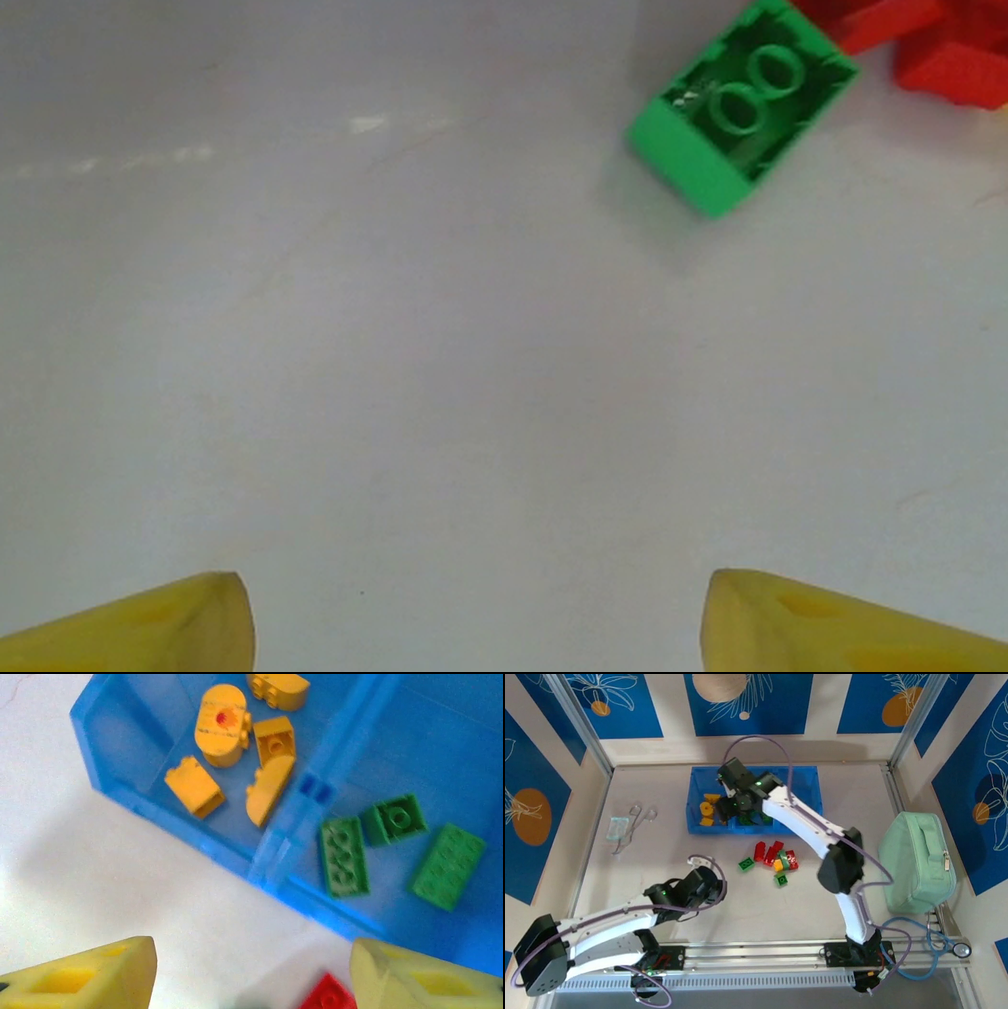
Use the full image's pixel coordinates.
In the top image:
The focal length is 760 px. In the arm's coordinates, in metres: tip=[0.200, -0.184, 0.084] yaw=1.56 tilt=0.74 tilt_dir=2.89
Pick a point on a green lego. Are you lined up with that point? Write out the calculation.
Green lego: at (742, 98)
Where the gripper would land if it went straight down: (409, 579)
Error right in the picture: about 0.072 m
Error up in the picture: about 0.105 m
Picture right, in the arm's axes = (cos(yaw), sin(yaw)) = (cos(1.56), sin(1.56)) = (0.011, 1.000)
Picture up, in the arm's axes = (-sin(yaw), cos(yaw)) = (-1.000, 0.011)
Move = error right * picture right + error up * picture up = 0.072 * (0.011, 1.000) + 0.105 * (-1.000, 0.011) = (-0.104, 0.073) m
New position = tip + move = (0.200, -0.184) + (-0.104, 0.073) = (0.096, -0.111) m
Distance to move = sqrt((-0.104)^2 + 0.073^2) = 0.127 m
Lined up (within 0.02 m)? 0.127 >= 0.02, so no
